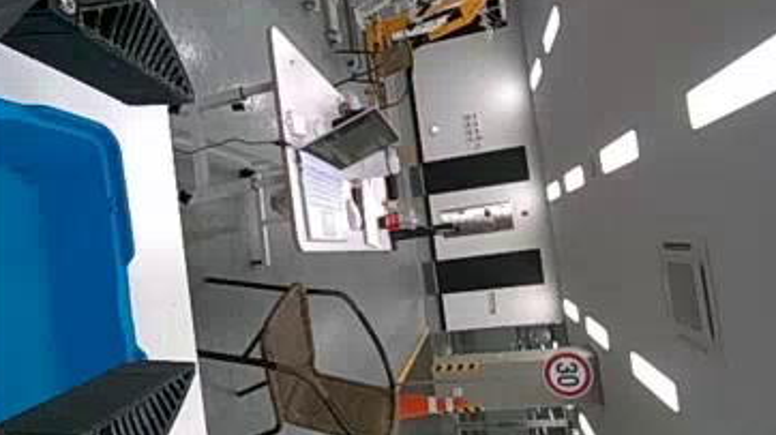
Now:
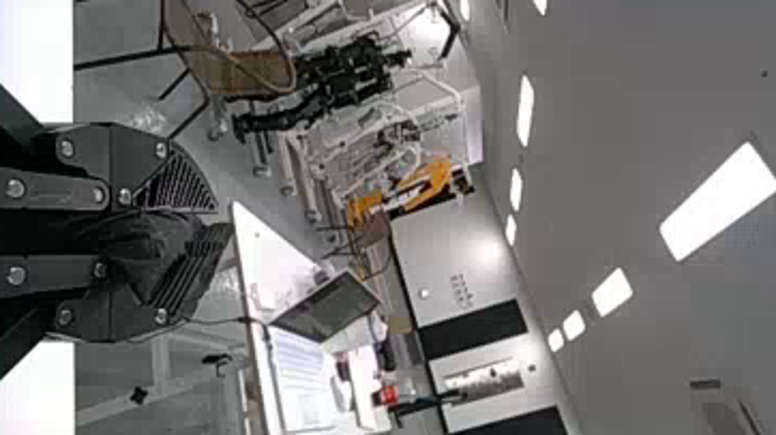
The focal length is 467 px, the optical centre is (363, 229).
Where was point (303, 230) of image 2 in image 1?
[322, 51]
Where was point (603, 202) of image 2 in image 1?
[639, 58]
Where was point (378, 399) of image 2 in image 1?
[383, 223]
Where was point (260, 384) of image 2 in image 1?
[292, 198]
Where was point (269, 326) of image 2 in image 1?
[300, 151]
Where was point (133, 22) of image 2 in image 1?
out of view
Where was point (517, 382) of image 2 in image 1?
[508, 224]
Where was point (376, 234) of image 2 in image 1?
[396, 64]
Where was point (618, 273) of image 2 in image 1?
[631, 134]
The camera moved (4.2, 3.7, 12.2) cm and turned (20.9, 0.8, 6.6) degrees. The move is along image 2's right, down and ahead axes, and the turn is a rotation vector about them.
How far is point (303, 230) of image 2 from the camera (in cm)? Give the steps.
In image 1: (322, 51)
Lens distortion: small
With the camera's turn undone = (322, 51) rotated by (-20.9, -0.8, -6.6) degrees = (309, 235)
Disparity in x = 309 − 303 = 6 px, too small to triangulate
Depth ≈ 432.5 cm
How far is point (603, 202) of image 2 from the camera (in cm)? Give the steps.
In image 1: (639, 58)
Lens distortion: small
With the camera's turn undone = (639, 58) rotated by (-20.9, -0.8, -6.6) degrees = (601, 208)
Disparity in y = 208 − 202 = 6 px, too small to triangulate
Depth ≈ 445.6 cm
